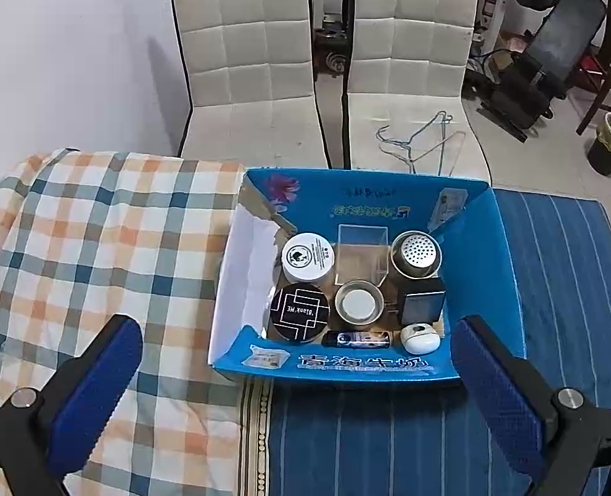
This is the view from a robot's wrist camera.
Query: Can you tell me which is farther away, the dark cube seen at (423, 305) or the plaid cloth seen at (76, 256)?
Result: The plaid cloth is farther.
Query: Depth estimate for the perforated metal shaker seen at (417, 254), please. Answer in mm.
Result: 429 millimetres from the camera.
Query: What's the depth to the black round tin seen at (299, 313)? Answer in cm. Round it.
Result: Looks like 42 centimetres.
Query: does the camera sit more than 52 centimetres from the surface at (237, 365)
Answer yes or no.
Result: No
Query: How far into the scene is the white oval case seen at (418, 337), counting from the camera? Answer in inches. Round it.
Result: Close to 16 inches.
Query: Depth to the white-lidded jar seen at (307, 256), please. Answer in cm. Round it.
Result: Around 44 centimetres.
